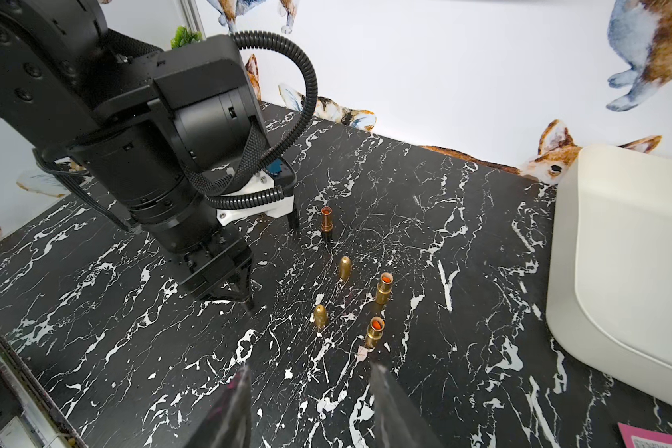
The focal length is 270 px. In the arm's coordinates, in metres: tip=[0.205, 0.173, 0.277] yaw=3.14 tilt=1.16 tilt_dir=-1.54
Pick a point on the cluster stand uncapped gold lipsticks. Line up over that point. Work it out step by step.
Cluster stand uncapped gold lipsticks: pixel (327, 220)
Where the gripper would land: (331, 442)
Gap right in the image: about 0.005 m
Gap up in the image: about 0.261 m
Image right, in the arm's axes = (cos(yaw), sin(yaw)) = (cos(3.14), sin(3.14)) = (-1.000, 0.002)
Image up, in the arm's axes = (-sin(yaw), cos(yaw)) = (-0.002, -1.000)
Move = gap right * image right + gap up * image up = 0.005 * (-1.000, 0.002) + 0.261 * (-0.002, -1.000) = (-0.006, -0.261) m
Target = tip + move = (0.205, 0.173) + (-0.006, -0.261) = (0.199, -0.088) m
Distance to move = sqrt((-0.006)^2 + (-0.261)^2) = 0.261 m
Lined up already (within 0.02 m)? 0.261 >= 0.02, so no
